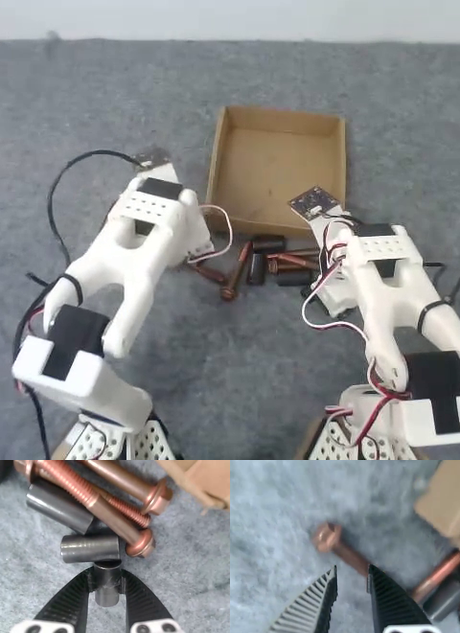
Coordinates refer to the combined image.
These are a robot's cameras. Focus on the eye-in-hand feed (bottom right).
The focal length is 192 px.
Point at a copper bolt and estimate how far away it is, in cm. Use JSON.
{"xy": [337, 547], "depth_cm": 11.8}
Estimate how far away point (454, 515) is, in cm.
8.0
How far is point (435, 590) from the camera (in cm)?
13.9
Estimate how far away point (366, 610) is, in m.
0.148
